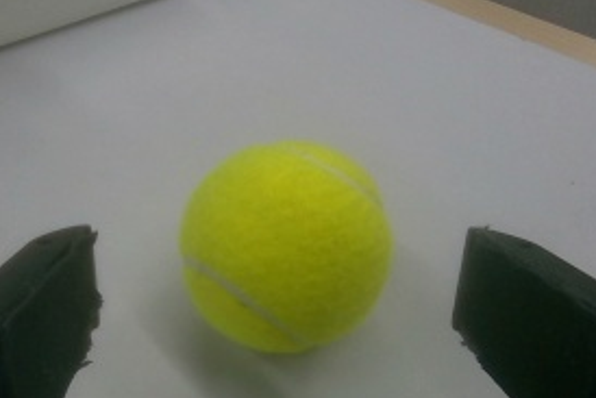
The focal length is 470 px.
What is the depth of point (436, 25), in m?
0.334
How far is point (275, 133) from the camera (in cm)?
24.8
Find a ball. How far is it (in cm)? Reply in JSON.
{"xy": [286, 244], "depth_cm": 12.7}
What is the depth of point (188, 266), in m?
0.144
